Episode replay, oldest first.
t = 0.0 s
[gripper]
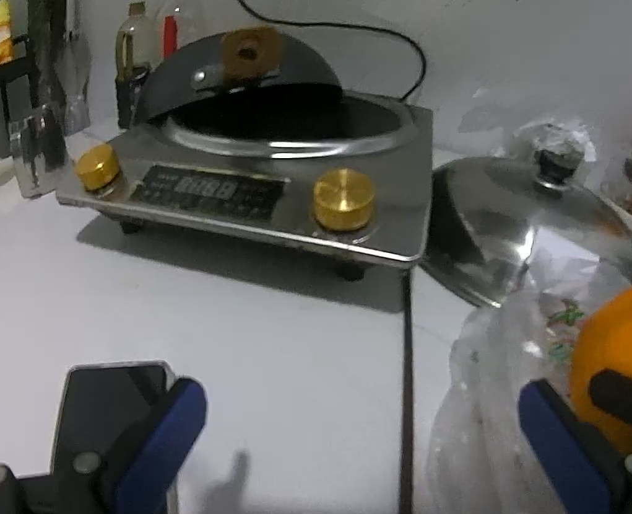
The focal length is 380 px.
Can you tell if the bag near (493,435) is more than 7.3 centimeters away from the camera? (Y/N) Y.
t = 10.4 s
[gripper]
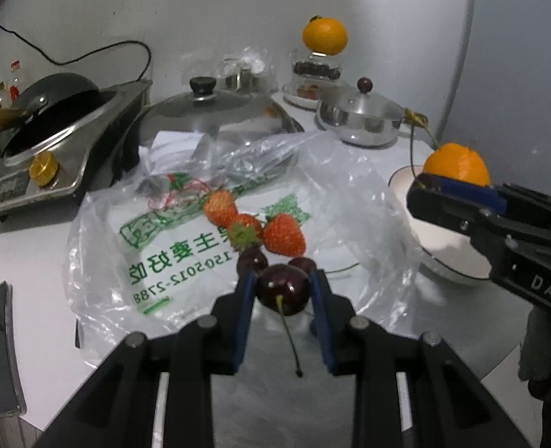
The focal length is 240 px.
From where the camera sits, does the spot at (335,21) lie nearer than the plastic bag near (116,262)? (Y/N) N.
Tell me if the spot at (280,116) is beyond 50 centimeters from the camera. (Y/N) N.
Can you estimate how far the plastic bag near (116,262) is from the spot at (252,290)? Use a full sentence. The distance from the spot at (252,290) to the plastic bag near (116,262) is 11.8 centimeters.
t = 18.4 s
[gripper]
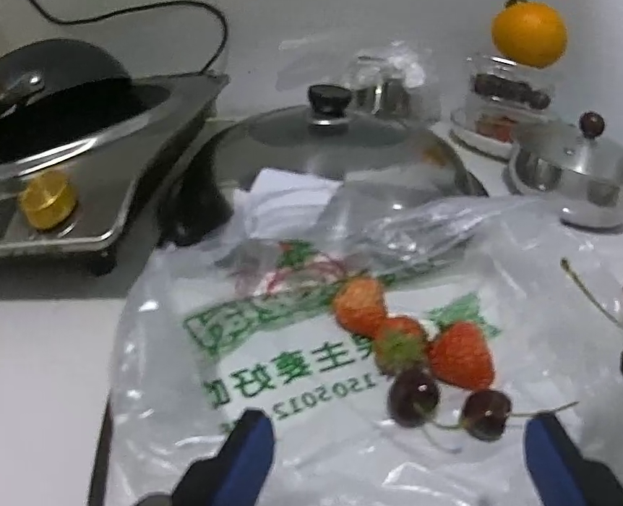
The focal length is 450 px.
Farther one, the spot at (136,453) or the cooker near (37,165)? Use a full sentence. Comparing the cooker near (37,165) and the spot at (136,453), the more distant object is the cooker near (37,165).
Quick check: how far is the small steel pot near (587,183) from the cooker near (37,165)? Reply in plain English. Straight-line distance, the small steel pot near (587,183) to the cooker near (37,165): 48.7 centimeters.
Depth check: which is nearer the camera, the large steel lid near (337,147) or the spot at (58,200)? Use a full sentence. Between the large steel lid near (337,147) and the spot at (58,200), the one closer to the camera is the spot at (58,200).
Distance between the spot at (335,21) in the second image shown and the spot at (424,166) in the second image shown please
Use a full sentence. As the crow flies, the spot at (335,21) in the second image shown to the spot at (424,166) in the second image shown is 36.9 centimeters.
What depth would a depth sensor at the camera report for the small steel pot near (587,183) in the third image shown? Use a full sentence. The small steel pot near (587,183) in the third image shown has a depth from the camera of 35.0 centimeters.
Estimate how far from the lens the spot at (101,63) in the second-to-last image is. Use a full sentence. Measured from the camera, the spot at (101,63) in the second-to-last image is 40.4 centimeters away.
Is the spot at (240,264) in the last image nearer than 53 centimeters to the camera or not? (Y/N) Y.
